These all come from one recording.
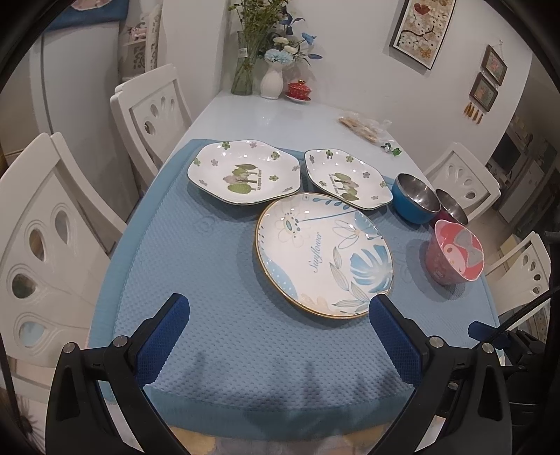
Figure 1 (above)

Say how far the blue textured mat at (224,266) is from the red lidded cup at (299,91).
80.6 centimetres or so.
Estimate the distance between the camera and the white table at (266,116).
61.6 centimetres or so.
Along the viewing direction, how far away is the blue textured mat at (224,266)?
Estimated at 25.7 centimetres.
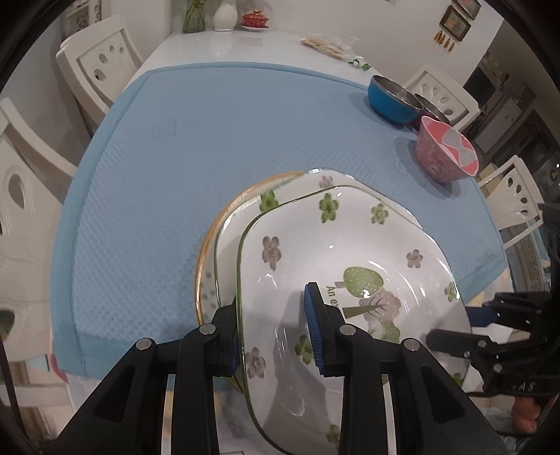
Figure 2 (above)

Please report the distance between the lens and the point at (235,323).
Maybe 8.4 centimetres.
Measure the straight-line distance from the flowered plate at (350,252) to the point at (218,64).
Close to 41.4 centimetres.
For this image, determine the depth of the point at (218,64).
Roughly 31.2 centimetres from the viewpoint.
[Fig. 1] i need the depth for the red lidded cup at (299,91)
Estimated at 74.2 centimetres.
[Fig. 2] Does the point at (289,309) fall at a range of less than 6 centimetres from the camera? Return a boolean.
false
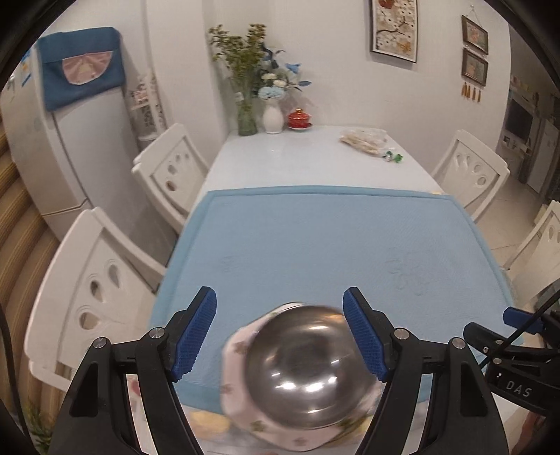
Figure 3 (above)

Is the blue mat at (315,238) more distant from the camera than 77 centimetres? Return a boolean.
false
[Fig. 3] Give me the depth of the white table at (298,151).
It's roughly 74.2 centimetres from the lens.
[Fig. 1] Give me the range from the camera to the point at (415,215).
35.8 centimetres from the camera.
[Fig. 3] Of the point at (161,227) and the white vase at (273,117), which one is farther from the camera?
The point at (161,227) is deeper.
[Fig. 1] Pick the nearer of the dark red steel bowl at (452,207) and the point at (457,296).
The point at (457,296), I think.
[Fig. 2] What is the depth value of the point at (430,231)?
It's roughly 23.1 centimetres from the lens.
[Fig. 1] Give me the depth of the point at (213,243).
The point at (213,243) sits about 27.5 centimetres away.
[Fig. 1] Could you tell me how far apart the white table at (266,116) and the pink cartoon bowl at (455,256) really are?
About 65.1 centimetres apart.
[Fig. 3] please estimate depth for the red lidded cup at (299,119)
The depth is 85.3 centimetres.
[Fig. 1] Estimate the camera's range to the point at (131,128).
Looks like 33.2 centimetres.
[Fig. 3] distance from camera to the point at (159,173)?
I'd estimate 52.5 centimetres.
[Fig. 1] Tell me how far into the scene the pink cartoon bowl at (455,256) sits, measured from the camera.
Around 33.1 centimetres.
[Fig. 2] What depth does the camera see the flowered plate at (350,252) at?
About 15.4 centimetres.
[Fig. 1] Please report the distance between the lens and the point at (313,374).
That's 19.3 centimetres.
